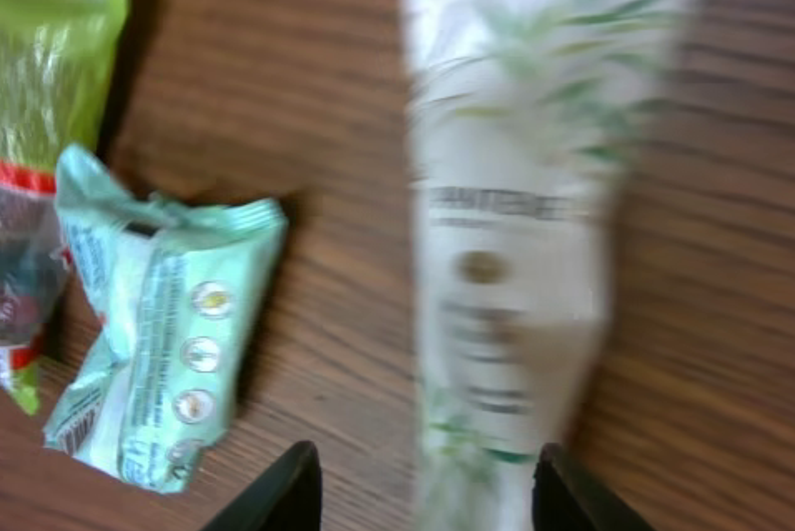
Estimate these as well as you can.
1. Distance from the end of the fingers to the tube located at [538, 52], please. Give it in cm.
12.0 centimetres
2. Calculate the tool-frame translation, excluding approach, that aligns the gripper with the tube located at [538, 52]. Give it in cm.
3.2 centimetres right / 6.5 centimetres up
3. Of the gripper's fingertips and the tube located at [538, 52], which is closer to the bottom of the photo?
the gripper's fingertips
